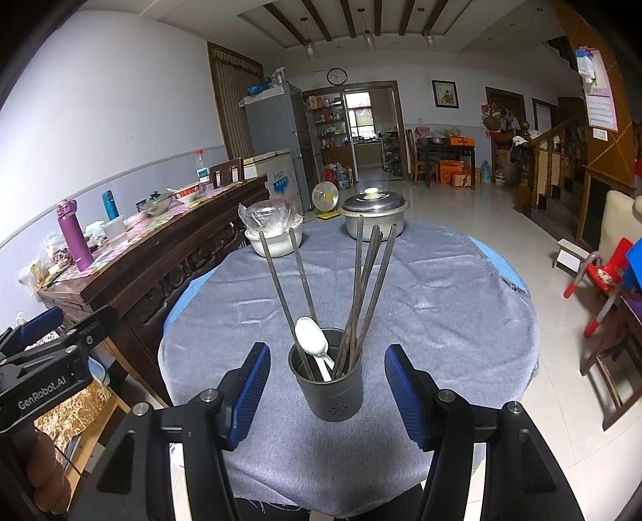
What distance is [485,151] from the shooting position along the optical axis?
359.0 cm

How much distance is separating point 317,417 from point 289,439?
50 millimetres

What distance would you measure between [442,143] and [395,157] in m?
1.318

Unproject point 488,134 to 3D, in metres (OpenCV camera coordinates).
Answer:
(3.217, -2.928, 3.390)

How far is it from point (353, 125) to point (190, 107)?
3560mm

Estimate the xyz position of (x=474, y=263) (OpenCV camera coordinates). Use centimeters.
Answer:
(37.0, -4.8, 53.4)

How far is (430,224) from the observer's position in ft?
2.535

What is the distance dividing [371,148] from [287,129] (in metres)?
2.541

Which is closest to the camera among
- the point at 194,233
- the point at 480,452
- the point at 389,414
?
the point at 480,452

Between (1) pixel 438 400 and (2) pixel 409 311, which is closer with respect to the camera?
(1) pixel 438 400

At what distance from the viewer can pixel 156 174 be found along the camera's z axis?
1.436 metres

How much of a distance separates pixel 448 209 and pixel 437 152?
175.0cm

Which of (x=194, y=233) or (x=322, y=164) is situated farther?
(x=322, y=164)

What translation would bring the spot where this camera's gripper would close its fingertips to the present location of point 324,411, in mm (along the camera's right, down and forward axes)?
(-2, 121, 143)

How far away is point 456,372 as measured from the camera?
30.9 cm

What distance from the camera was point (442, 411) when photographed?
0.222ft

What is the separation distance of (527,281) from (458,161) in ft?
10.152

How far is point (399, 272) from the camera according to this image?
1.822 feet

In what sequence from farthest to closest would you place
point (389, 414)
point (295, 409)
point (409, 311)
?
point (409, 311) → point (295, 409) → point (389, 414)

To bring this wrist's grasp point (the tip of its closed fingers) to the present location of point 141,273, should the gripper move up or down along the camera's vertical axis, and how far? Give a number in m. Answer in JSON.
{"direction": "up", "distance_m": 0.059}

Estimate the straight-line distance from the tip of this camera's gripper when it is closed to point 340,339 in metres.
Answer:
0.164

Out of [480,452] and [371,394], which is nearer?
[480,452]

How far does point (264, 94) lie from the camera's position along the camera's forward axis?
240.1cm

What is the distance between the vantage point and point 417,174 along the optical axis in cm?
411.0

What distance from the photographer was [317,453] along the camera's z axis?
252 millimetres

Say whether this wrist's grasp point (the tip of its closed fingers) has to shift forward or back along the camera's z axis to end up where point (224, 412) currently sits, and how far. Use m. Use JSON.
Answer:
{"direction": "back", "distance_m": 0.060}

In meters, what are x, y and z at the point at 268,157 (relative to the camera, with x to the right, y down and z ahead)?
(-0.516, -1.129, 1.982)
